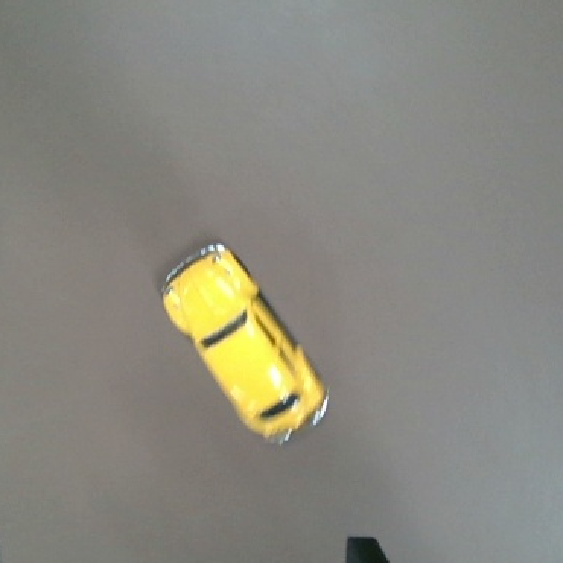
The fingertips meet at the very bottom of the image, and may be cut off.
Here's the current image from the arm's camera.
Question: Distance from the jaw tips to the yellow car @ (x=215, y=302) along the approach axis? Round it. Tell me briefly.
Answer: Close to 0.15 m.

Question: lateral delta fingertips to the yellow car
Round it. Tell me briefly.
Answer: For the yellow car: 0.01 m right.

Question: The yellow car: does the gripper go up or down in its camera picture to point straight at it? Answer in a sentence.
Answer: It has to go up to point at the yellow car.

